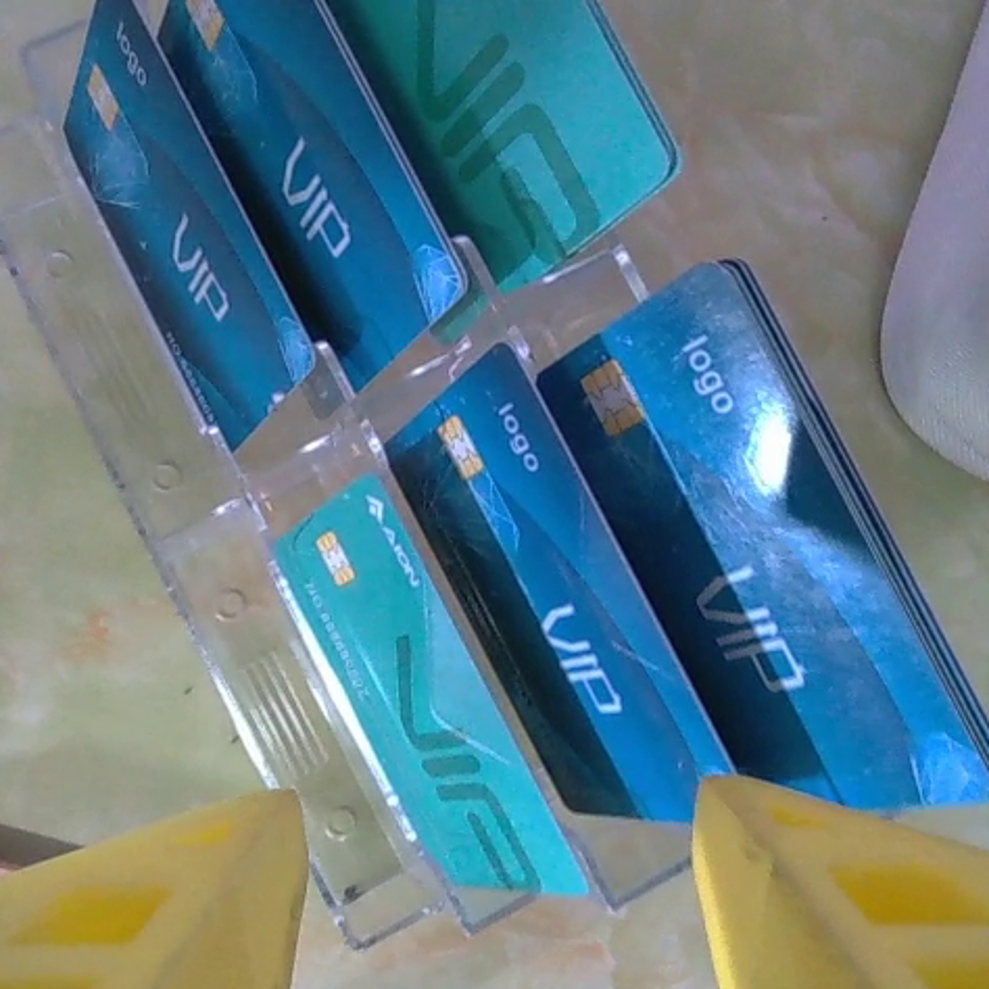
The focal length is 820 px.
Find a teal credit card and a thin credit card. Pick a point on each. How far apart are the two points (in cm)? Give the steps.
Teal credit card: at (447, 752), depth ≈ 15.9 cm
Thin credit card: at (318, 167), depth ≈ 14.3 cm
Difference across the image ≈ 11.0 cm
Depth difference = 15.9 - 14.3 = 1.6 cm
Distance = sqrt(difference across the image^2 + depth difference^2) = sqrt(11.0^2 + 1.6^2) = 11.1 cm
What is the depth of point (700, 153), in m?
0.243
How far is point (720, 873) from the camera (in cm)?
8.4
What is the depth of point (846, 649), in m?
0.120
